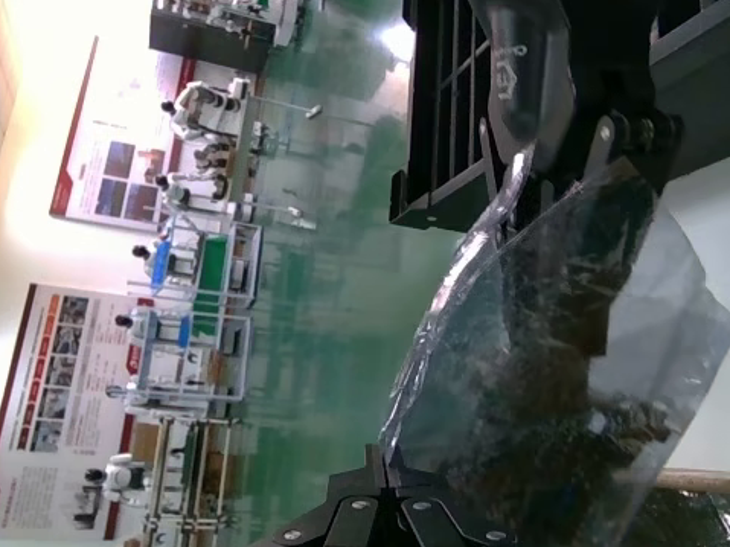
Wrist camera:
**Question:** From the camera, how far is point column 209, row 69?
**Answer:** 795cm

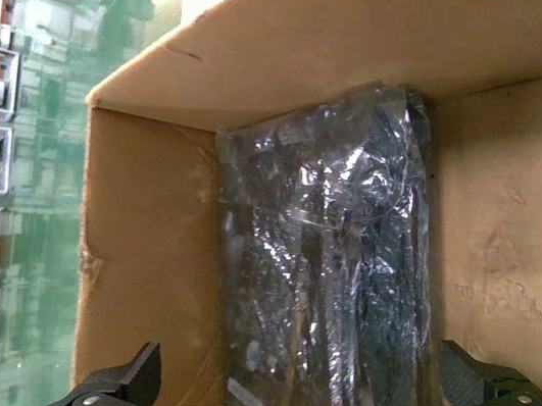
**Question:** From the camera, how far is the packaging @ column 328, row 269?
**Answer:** 26cm

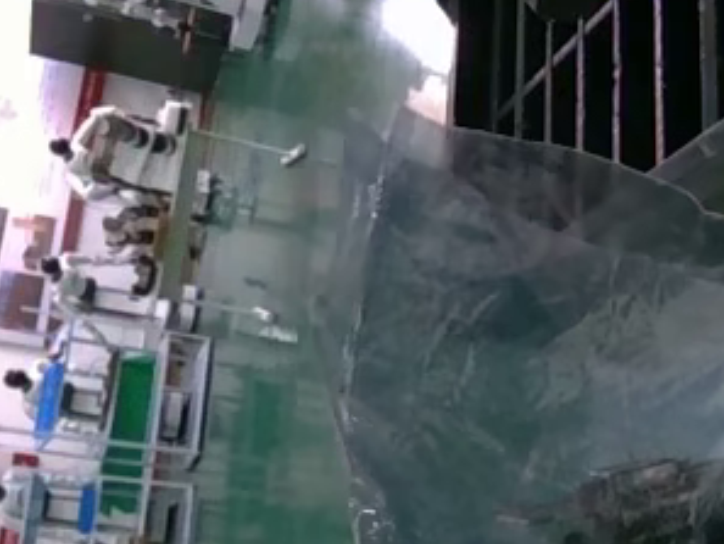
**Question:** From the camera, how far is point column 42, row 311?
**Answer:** 813cm

